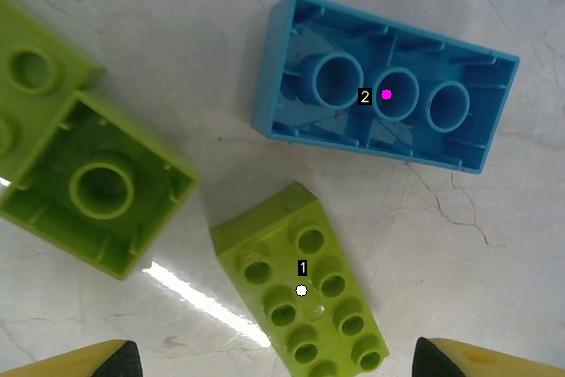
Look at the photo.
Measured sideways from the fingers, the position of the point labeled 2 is 3 cm right.
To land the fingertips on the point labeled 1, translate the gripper 1 cm right, 0 cm up and 2 cm forward.
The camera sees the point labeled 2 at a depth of 10 cm.
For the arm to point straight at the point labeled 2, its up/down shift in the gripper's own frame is 6 cm up.
